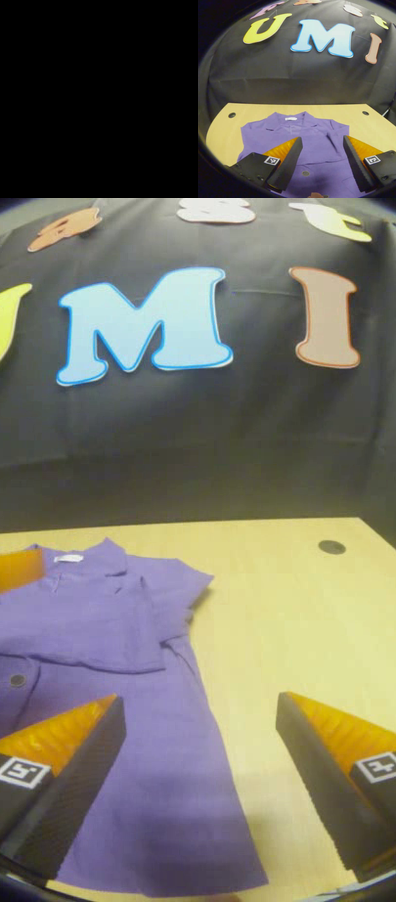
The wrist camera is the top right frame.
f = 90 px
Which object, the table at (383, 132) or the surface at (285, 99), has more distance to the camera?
The surface at (285, 99).
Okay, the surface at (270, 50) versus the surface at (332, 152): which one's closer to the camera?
The surface at (332, 152).
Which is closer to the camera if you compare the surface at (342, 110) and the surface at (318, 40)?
The surface at (318, 40).
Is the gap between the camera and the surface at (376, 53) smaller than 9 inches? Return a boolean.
False
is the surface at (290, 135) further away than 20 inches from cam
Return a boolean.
False
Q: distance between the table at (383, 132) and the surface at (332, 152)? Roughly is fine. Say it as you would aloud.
Fourteen inches.
